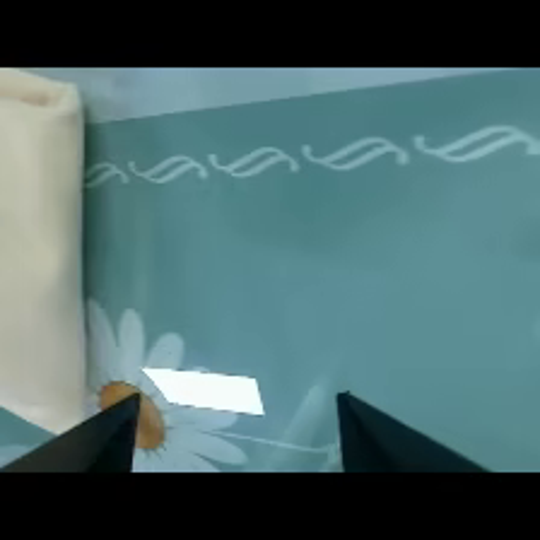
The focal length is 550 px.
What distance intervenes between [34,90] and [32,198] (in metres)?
0.044

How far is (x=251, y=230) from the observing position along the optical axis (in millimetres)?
206

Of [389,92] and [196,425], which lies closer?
[389,92]

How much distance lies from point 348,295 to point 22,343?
0.174 meters

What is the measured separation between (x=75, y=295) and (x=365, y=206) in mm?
144

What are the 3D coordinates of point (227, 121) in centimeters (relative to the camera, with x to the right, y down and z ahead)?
(-0.2, -6.2, 19.2)

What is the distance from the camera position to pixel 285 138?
0.608 feet

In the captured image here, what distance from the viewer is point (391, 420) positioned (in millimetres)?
165

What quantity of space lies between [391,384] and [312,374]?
0.032m

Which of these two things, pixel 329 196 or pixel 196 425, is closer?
pixel 329 196

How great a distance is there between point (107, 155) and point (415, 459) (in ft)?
0.528

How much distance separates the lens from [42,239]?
24.7 centimetres

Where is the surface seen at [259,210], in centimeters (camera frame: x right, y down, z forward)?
(0.9, -3.3, 20.1)

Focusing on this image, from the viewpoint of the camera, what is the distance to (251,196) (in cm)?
20.0

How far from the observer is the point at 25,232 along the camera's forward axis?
9.80 inches

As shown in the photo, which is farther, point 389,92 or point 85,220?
point 85,220

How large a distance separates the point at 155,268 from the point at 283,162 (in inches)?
3.00

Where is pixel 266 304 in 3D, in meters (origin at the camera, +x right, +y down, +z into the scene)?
(0.013, 0.002, 0.218)

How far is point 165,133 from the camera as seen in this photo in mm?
205

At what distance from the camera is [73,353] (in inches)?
10.84

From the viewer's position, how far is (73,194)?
23.4 centimetres
